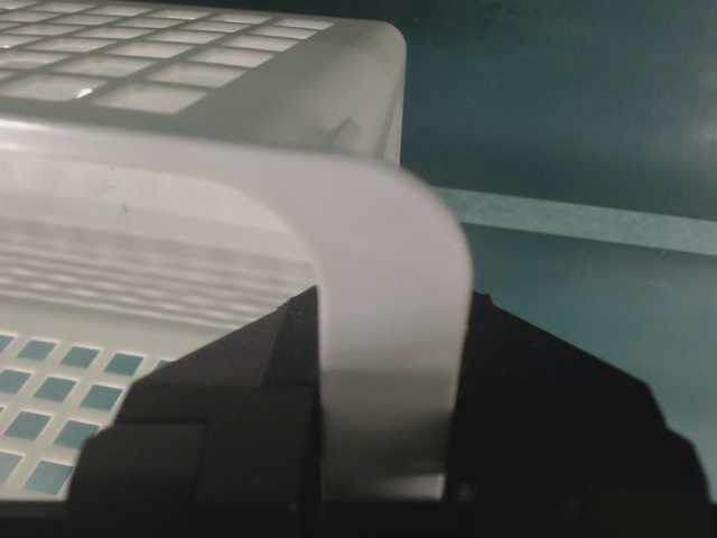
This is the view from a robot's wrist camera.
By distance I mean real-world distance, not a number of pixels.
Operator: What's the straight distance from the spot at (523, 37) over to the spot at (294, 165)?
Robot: Looks like 14.2 centimeters.
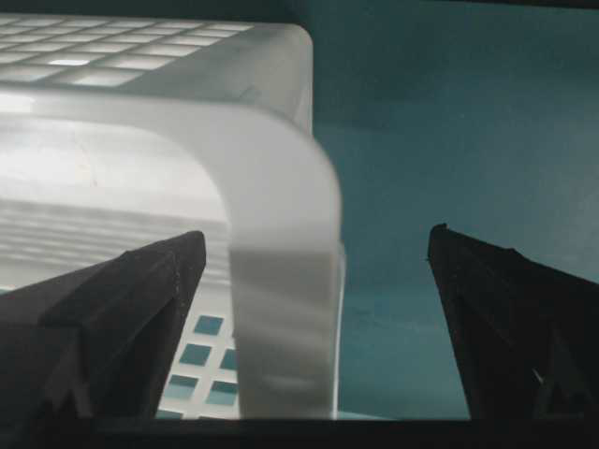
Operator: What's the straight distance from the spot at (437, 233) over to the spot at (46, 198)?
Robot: Looks like 16.4 centimeters.
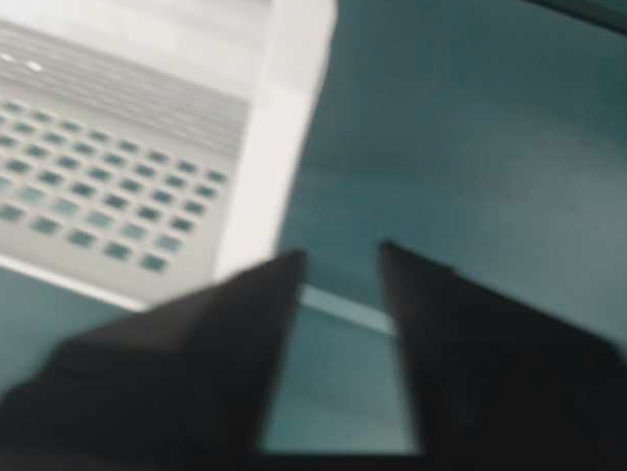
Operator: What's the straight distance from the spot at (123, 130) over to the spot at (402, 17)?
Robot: Looks like 14.9 centimeters.
